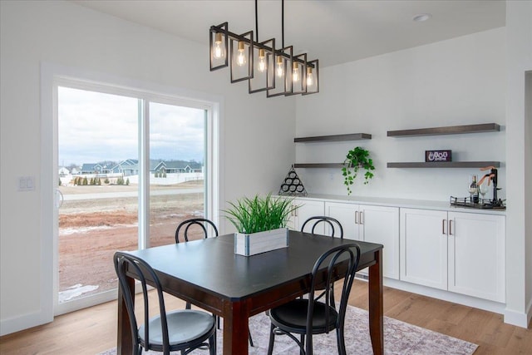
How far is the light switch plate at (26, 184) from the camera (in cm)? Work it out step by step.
Endpoints: (17, 183), (34, 183)
True span ~ 14.3 cm
Apparent span = 34 - 17 = 17 px
Focal length ~ 350 px
Depth = focal length * true span / apparent span = 350 * 14.3 / 17 = 294.4 cm
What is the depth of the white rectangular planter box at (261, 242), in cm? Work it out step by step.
Endpoints: (234, 245), (288, 239)
True span ~ 34.1 cm
Apparent span = sqrt((288 - 234)**2 + (245 - 239)**2) = 54 px
Depth = focal length * true span / apparent span = 350 * 34.1 / 54 = 221.0 cm
